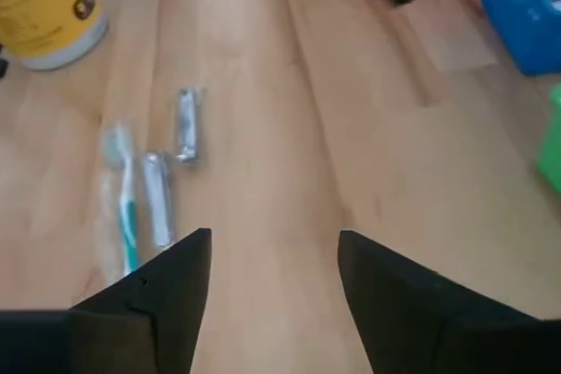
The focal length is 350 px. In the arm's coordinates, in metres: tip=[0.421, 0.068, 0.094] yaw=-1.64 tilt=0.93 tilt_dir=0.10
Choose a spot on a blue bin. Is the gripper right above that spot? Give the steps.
Blue bin: at (546, 34)
Spot straight below the gripper: (308, 310)
Offset right in the picture ≈ 0.158 m
Offset up in the picture ≈ 0.144 m
Picture right, in the arm's axes = (cos(yaw), sin(yaw)) = (cos(-1.64), sin(-1.64)) = (-0.069, -0.998)
Picture up, in the arm's axes = (-sin(yaw), cos(yaw)) = (0.998, -0.069)
Move = offset right * picture right + offset up * picture up = 0.158 * (-0.069, -0.998) + 0.144 * (0.998, -0.069) = (0.133, -0.168) m
Target = tip + move = (0.421, 0.068) + (0.133, -0.168) = (0.554, -0.100) m
Distance to move = sqrt(0.133^2 + (-0.168)^2) = 0.214 m
Lined up (within 0.02 m)? 0.214 >= 0.02, so no
